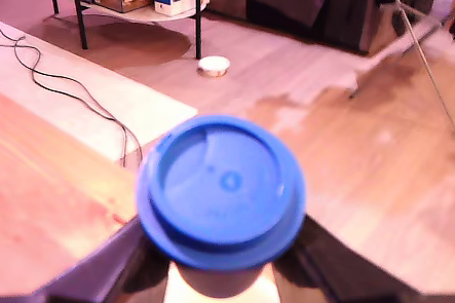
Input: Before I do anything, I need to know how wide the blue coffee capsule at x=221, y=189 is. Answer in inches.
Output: Approximately 1.4in.
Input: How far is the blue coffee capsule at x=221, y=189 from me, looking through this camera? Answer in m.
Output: Approximately 0.096m.
